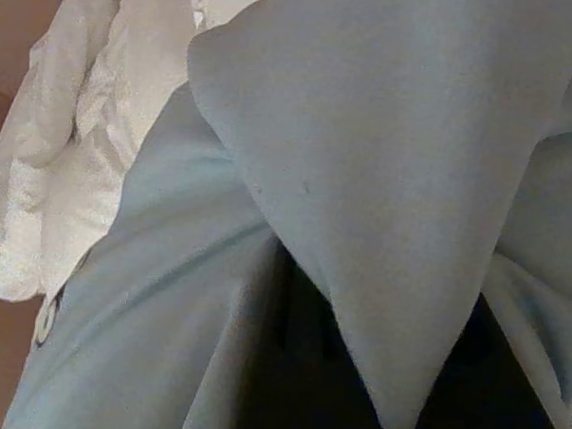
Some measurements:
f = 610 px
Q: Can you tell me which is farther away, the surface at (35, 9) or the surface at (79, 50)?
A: surface at (35, 9)
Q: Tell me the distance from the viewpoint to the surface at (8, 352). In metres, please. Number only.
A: 2.28
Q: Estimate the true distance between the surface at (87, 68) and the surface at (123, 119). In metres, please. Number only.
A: 0.48
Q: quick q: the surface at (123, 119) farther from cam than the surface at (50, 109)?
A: No.
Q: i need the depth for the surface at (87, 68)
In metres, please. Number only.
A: 1.35
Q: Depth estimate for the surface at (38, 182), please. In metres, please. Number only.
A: 1.34
